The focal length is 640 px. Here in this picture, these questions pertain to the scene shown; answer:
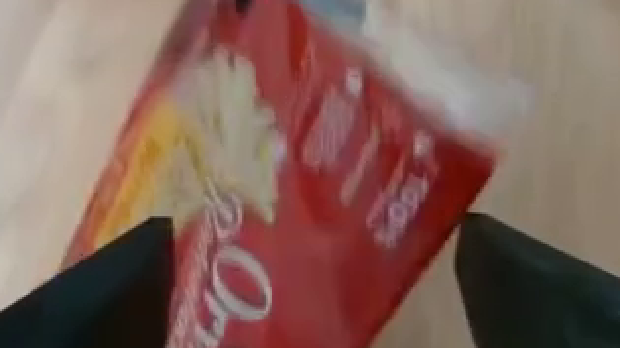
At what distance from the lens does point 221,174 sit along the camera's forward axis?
135 millimetres

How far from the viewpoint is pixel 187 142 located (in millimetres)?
143

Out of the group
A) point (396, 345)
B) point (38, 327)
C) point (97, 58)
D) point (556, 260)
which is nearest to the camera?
point (38, 327)

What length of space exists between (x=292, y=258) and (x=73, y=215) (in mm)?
165

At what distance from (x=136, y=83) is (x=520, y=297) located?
235mm

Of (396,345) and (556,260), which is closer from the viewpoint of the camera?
(556,260)

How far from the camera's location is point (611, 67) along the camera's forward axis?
0.740ft

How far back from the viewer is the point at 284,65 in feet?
0.402

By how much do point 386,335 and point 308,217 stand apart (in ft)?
0.308

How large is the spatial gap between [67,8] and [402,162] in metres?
0.282

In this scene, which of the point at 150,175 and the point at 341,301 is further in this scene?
the point at 150,175

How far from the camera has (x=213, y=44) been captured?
0.139 m

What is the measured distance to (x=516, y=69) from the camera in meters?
0.236

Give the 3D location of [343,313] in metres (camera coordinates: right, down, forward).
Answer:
(0.006, 0.026, 0.121)

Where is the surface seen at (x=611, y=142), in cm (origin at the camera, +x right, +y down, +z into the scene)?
(9.6, -1.0, 21.2)

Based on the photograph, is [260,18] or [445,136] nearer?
[445,136]

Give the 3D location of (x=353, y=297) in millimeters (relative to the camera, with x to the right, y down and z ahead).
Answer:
(8, 23, 119)

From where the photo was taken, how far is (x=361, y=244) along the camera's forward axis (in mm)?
115

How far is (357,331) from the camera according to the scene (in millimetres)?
121

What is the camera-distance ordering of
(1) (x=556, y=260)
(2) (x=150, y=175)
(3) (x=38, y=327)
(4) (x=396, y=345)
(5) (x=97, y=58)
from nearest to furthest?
(3) (x=38, y=327), (1) (x=556, y=260), (2) (x=150, y=175), (4) (x=396, y=345), (5) (x=97, y=58)

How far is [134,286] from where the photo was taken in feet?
0.269

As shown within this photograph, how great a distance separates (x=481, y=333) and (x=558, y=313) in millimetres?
23

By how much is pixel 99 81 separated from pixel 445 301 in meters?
0.190
